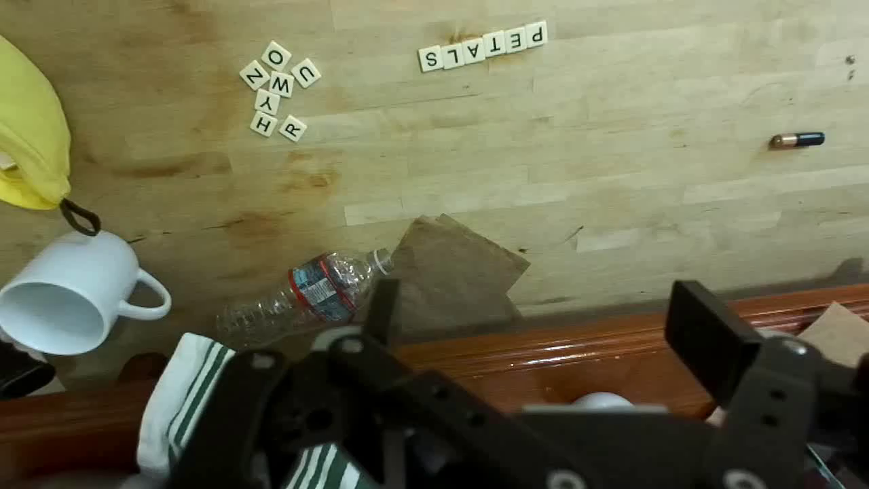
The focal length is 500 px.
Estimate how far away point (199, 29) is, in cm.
40.2
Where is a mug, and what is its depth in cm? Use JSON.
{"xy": [87, 272], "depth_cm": 42.7}
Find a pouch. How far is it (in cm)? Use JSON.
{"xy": [30, 128], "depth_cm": 39.0}
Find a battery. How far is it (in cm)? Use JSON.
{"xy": [798, 141], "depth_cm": 51.9}
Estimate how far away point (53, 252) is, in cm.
43.2
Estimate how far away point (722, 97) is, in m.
0.49
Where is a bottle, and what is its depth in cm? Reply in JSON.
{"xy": [323, 289], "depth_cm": 49.6}
